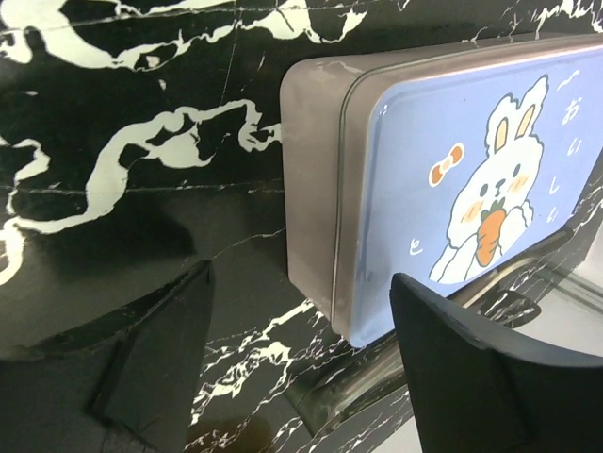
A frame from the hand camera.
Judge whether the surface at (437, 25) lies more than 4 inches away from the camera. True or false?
true
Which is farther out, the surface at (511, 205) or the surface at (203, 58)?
surface at (511, 205)
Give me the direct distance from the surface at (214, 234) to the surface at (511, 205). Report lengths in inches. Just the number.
5.8
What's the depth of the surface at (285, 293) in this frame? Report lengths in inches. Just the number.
7.9
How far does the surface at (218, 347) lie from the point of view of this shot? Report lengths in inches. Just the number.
7.5
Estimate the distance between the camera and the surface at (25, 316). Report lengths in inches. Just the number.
5.1
